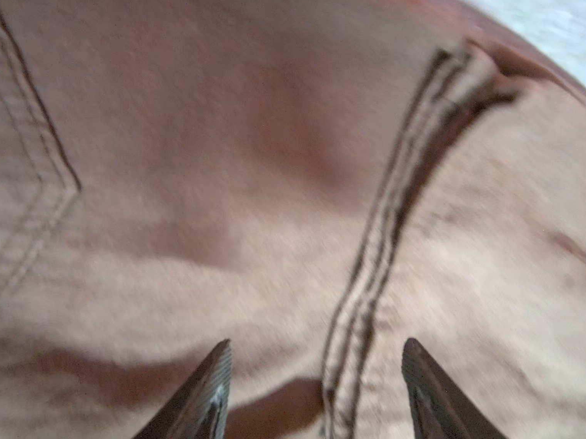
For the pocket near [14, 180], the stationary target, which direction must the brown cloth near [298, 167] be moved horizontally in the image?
left

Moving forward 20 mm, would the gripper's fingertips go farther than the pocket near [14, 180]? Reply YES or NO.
NO

